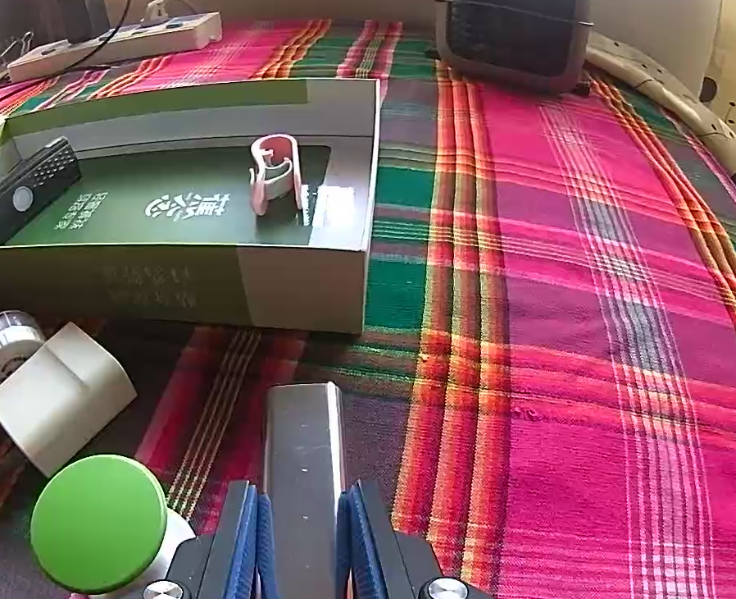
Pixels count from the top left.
> Which has more distance from the camera: the spot at (460, 272) or the stiff metal bar near (303, 476)?
the spot at (460, 272)
> Which has more distance from the camera: the spot at (423, 391) or the spot at (542, 133)?
the spot at (542, 133)
> Which has more distance from the camera: the spot at (267, 440) or the spot at (123, 322)?
the spot at (123, 322)
> Which has more distance from the camera: the spot at (255, 223) or the spot at (588, 416)?
the spot at (255, 223)
> Please determine how far apart the spot at (267, 440) and the stiff metal bar near (303, 476) are. Give it in inches.
0.6 inches
> What distance is there between the spot at (423, 391) and the spot at (588, 416), in inches?
2.1 inches
